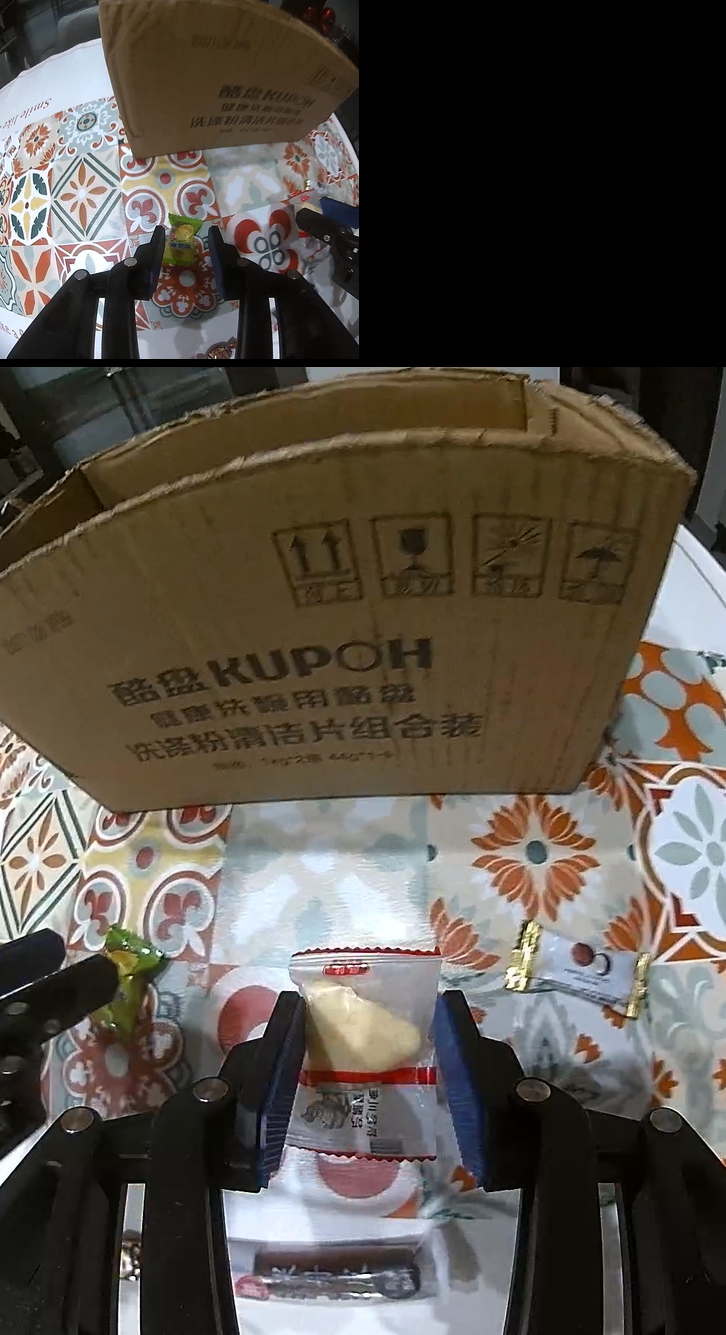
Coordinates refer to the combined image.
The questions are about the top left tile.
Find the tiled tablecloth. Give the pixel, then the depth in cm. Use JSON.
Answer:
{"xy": [78, 193], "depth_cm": 15.9}

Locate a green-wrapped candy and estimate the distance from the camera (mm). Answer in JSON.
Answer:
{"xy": [182, 243], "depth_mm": 138}

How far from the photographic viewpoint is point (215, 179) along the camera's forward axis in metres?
0.175

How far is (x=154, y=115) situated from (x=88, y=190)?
0.107m

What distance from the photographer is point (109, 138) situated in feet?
0.606

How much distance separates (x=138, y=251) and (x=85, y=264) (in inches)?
3.60

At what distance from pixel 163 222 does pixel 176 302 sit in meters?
0.079

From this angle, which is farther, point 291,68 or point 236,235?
point 236,235

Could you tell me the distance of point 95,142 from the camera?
18.2 cm

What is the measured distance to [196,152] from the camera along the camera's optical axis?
18.5 cm

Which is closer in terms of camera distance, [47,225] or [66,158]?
[47,225]

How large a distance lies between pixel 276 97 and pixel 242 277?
0.130 meters

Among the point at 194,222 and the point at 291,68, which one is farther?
the point at 194,222

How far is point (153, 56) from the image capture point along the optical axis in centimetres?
6.7

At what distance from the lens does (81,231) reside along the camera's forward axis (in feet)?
0.477

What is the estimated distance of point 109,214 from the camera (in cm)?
15.4

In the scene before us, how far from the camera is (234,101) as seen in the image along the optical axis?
0.364ft

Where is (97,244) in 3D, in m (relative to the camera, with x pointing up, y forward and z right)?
(-0.061, 0.142, -0.080)

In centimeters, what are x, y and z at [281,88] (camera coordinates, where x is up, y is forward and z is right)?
(7.0, 9.8, 7.6)
